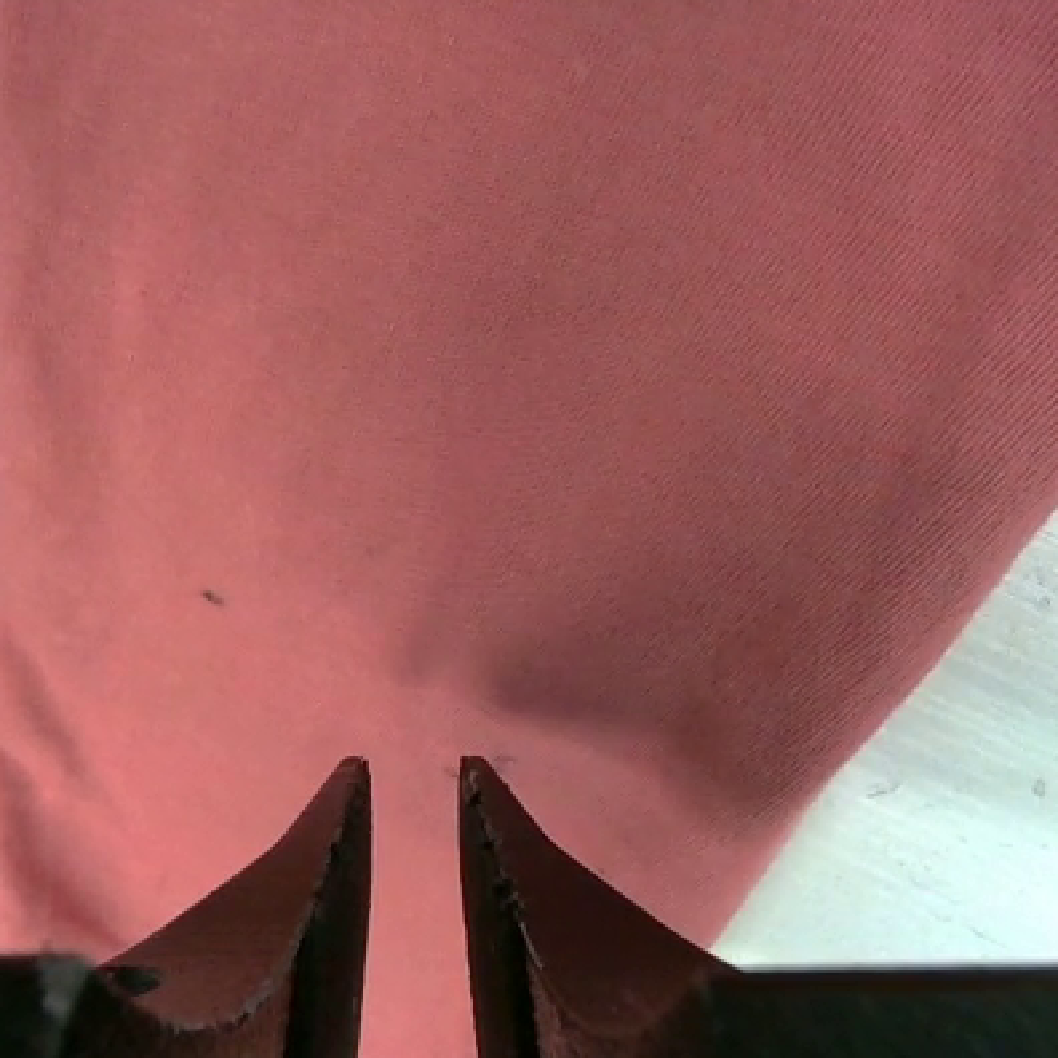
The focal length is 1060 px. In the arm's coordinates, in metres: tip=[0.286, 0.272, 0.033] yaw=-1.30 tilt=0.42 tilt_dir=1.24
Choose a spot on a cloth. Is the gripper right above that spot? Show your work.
Cloth: pixel (124, 399)
Spot straight below the gripper: (456, 682)
Offset right in the image ≈ -0.051 m
Offset up in the image ≈ 0.040 m
Image right, in the arm's axes = (cos(yaw), sin(yaw)) = (cos(-1.30), sin(-1.30)) = (0.267, -0.964)
Image up, in the arm's axes = (-sin(yaw), cos(yaw)) = (0.964, 0.267)
Move = offset right × image right + offset up × image up = -0.051 × (0.267, -0.964) + 0.040 × (0.964, 0.267) = (0.025, 0.060) m
Goal = tip + move = (0.286, 0.272) + (0.025, 0.060) = (0.311, 0.332) m
Distance to move = √(0.025² + 0.060²) = 0.065 m
Lined up (within 0.02 m)? 0.065 ≥ 0.02, so no
